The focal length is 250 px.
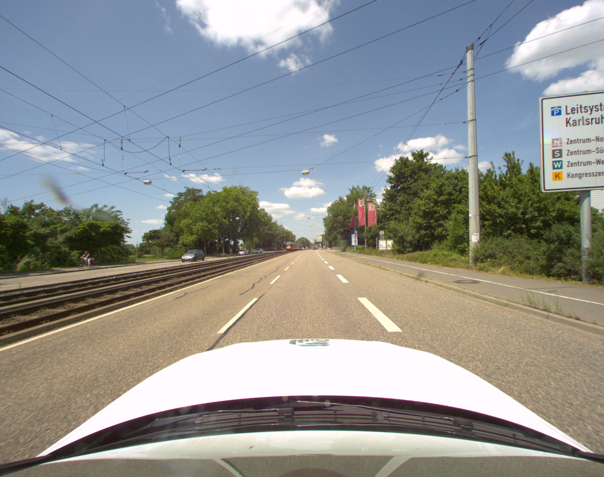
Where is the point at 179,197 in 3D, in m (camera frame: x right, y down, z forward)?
(-28.51, -9.34, 58.20)

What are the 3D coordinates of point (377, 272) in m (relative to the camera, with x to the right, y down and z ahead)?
(4.20, 1.89, 13.62)

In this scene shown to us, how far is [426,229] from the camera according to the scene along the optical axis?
80.4 ft

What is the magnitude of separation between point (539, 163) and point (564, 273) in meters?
4.24

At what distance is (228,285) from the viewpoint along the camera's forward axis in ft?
32.8

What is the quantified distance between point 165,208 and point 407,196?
53259mm

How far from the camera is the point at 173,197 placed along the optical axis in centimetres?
5812

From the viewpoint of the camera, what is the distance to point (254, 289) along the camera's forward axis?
8792mm

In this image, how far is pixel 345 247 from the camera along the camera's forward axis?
59.3 meters

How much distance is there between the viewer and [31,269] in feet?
73.3

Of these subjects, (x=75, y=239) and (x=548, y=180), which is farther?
(x=75, y=239)

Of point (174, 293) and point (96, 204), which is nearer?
point (174, 293)

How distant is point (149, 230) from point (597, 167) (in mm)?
46695

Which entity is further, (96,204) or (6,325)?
(96,204)

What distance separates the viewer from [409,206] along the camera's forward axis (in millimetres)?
31639

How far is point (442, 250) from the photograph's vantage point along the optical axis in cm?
1629

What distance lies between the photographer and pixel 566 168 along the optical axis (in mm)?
7681

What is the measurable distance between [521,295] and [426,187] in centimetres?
2793

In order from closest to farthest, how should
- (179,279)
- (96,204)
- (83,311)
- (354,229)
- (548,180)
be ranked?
(83,311), (548,180), (179,279), (96,204), (354,229)

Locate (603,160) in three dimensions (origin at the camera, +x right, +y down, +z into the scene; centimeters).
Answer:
(929, -238, 751)

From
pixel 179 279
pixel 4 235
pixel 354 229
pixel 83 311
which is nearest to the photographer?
pixel 83 311

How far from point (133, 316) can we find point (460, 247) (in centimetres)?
1662

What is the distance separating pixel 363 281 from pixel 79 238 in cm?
3249
